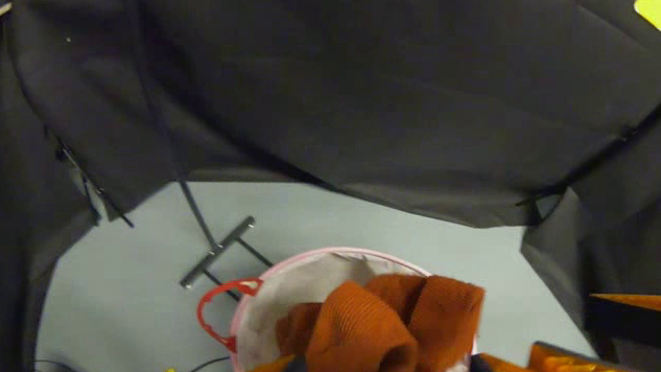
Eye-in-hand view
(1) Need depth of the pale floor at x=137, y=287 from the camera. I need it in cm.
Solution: 89.6 centimeters
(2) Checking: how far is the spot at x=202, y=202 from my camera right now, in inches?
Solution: 40.9 inches
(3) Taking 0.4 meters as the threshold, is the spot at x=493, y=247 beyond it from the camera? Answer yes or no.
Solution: yes
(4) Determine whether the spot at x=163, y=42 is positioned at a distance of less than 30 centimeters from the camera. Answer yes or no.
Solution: no
